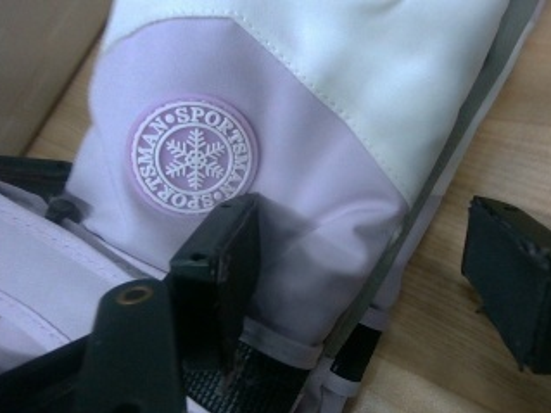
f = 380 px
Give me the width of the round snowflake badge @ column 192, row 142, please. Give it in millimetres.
~29 millimetres.
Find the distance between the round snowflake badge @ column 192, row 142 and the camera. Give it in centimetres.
~9.0 centimetres.
